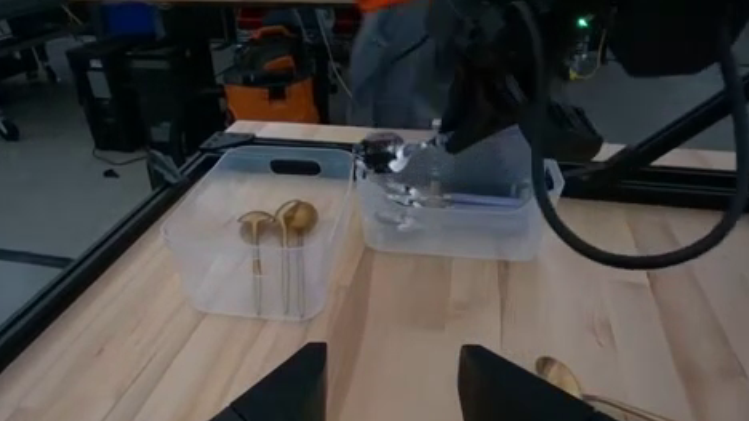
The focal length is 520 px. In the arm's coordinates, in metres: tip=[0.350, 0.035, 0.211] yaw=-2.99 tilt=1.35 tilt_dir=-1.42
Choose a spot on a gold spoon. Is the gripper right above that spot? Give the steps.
Gold spoon: pixel (642, 410)
Going straight down, the gripper lands: below the picture
Offset right in the picture ≈ 0.192 m
Offset up in the picture ≈ 0.180 m
Picture right, in the arm's axes = (cos(yaw), sin(yaw)) = (cos(-2.99), sin(-2.99)) = (-0.989, -0.151)
Picture up, in the arm's axes = (-sin(yaw), cos(yaw)) = (0.151, -0.989)
Move = offset right * picture right + offset up * picture up = 0.192 * (-0.989, -0.151) + 0.180 * (0.151, -0.989) = (-0.163, -0.207) m
Goal = tip + move = (0.350, 0.035) + (-0.163, -0.207) = (0.187, -0.172) m
Length of the move = sqrt((-0.163)^2 + (-0.207)^2) = 0.263 m
Lined up (within 0.02 m)? 0.263 >= 0.02, so no
